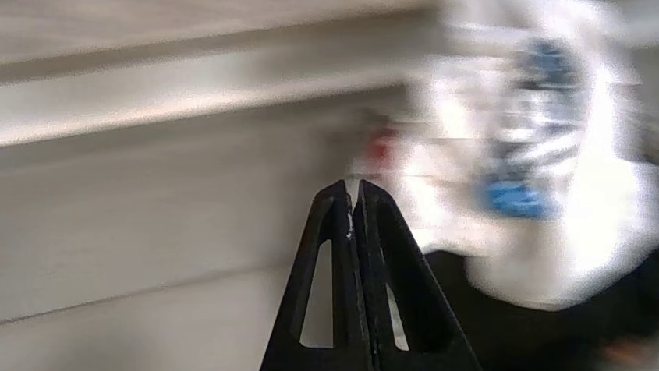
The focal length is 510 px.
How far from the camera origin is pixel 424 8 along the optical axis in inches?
26.85

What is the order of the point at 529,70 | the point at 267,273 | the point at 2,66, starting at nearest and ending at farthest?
the point at 529,70 < the point at 2,66 < the point at 267,273

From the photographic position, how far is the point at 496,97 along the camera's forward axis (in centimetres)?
44.1

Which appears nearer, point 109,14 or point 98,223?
point 109,14

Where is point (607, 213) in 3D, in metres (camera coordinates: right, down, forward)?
(0.241, 0.025, 0.448)

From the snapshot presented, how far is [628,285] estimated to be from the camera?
1.739 feet

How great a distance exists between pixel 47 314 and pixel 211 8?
0.502 m

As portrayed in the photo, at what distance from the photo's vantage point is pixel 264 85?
2.547ft

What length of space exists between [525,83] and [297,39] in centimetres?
31.7

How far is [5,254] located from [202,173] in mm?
324

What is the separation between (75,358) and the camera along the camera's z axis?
2.311 ft

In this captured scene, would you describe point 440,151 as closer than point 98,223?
Yes

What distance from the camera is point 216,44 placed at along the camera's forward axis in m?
0.620

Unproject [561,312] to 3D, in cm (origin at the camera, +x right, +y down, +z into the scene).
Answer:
(23.9, 13.1, 52.2)

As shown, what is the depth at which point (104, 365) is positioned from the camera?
0.707 meters

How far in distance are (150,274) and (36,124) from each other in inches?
10.67

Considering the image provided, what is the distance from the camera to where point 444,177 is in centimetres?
45.9

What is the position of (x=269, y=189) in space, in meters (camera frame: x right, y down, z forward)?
(-0.102, 0.007, 0.842)

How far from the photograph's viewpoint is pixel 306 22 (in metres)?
0.641

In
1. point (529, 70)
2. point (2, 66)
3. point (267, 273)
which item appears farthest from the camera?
point (267, 273)

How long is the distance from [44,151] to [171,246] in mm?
246

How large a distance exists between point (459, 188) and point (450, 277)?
0.091 m

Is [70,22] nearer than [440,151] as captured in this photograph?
No
